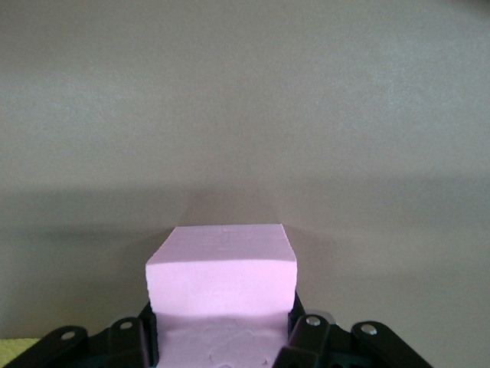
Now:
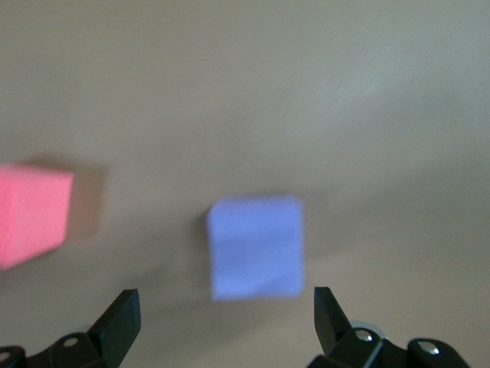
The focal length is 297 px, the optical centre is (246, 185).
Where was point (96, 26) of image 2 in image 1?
out of view
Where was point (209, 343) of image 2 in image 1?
[428, 93]
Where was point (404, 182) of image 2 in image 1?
out of view
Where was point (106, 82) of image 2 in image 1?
out of view
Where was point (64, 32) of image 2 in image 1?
out of view
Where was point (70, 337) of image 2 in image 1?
on the gripper
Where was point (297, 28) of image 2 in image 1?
out of view
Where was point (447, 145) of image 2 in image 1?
out of view
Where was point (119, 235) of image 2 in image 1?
out of view
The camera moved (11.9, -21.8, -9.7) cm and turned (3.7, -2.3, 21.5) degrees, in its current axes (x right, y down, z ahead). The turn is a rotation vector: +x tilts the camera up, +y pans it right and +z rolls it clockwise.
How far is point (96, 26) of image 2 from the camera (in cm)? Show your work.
Same point in image 1: out of view, so can't triangulate
Depth ≈ 24.9 cm
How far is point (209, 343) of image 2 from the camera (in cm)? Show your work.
Same point in image 1: (428, 93)
Lens distortion: small
Corrected for the turn = (428, 93) rotated by (-3.7, 2.3, -21.5) degrees = (396, 50)
Shift in y = 50 - 343 = -293 px
Pixels from centre = 50 - 185 = -135 px
Depth = (focal length · move down - pixels from centre · move ahead) / shift = (297 · (-21.8) - (-135) · (-9.7)) / (-293) = (-6474.6 - 1309.5) / (-293) = -7784.1 / (-293) = 26.6 cm
